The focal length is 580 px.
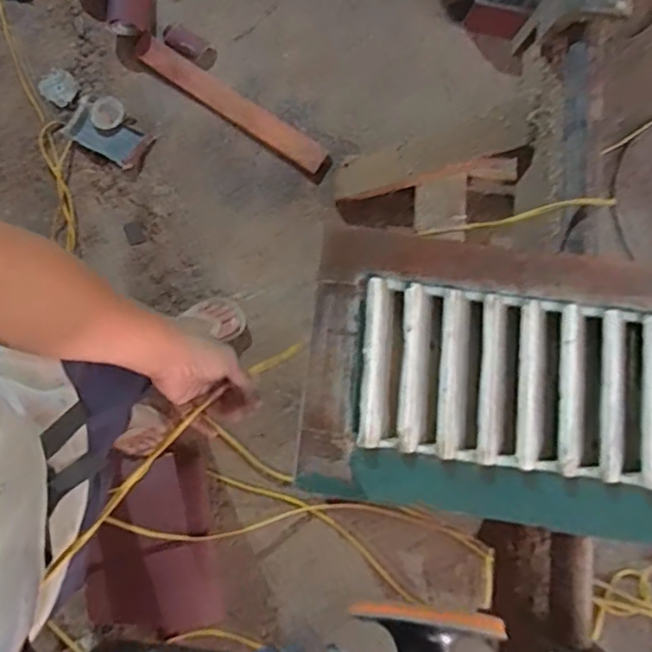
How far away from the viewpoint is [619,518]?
2.174 feet

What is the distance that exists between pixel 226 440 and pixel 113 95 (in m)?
0.91

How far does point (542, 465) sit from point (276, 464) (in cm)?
81.8

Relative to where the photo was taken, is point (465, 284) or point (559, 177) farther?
point (559, 177)

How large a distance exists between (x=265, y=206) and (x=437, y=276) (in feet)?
2.75

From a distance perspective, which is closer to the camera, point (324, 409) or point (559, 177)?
point (324, 409)

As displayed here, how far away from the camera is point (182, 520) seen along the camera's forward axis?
1.32 metres

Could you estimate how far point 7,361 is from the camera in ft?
1.75

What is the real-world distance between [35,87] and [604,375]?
1.41 meters

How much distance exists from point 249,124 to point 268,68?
0.15 meters

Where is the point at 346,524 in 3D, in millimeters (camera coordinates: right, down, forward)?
(31, 430, 1388)

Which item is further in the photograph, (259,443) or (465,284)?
(259,443)

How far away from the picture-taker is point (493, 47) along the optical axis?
4.985 ft

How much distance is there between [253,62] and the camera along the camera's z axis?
140.8 centimetres

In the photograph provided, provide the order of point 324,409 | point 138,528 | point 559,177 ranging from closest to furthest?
point 324,409, point 559,177, point 138,528

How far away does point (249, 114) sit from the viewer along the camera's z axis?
1408 millimetres

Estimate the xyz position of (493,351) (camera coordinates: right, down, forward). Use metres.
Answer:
(0.169, 0.022, 0.663)

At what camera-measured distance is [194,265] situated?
139.0 cm

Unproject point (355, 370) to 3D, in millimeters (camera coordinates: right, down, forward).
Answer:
(25, 43, 639)

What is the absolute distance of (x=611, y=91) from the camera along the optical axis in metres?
1.57

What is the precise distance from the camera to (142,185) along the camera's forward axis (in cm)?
138.7

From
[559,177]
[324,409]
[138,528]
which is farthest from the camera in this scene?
[138,528]

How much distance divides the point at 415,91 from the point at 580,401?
1.11 m
